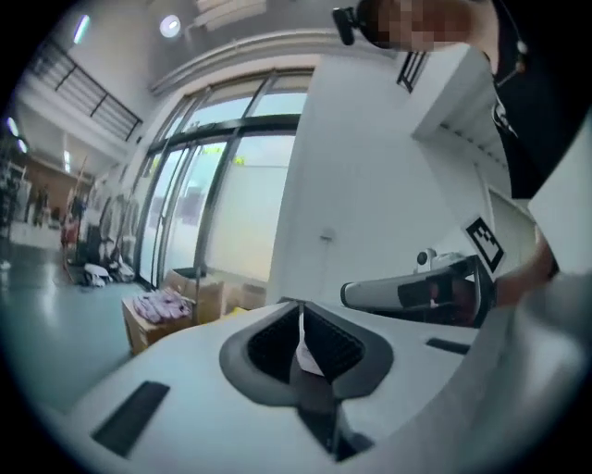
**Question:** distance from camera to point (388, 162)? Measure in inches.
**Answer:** Its depth is about 38.7 in.

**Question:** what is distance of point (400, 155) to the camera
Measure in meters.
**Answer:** That's 0.976 m.

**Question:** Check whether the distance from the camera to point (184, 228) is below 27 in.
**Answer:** no

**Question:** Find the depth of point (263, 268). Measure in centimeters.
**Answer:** Roughly 128.6 cm from the viewpoint.

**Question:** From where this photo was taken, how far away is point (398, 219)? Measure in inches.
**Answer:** 35.9 in or so.

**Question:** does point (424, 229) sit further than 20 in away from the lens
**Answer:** yes

